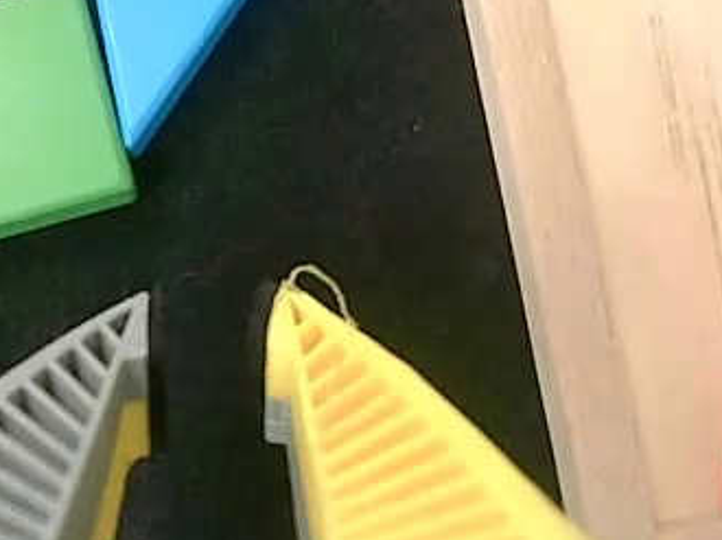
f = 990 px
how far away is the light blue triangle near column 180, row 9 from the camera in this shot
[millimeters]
143
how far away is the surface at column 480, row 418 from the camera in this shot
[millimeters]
154
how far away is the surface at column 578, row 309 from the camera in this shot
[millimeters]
152
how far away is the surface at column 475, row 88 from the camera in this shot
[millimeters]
158
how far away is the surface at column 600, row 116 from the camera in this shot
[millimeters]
159
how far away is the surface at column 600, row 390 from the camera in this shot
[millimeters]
151
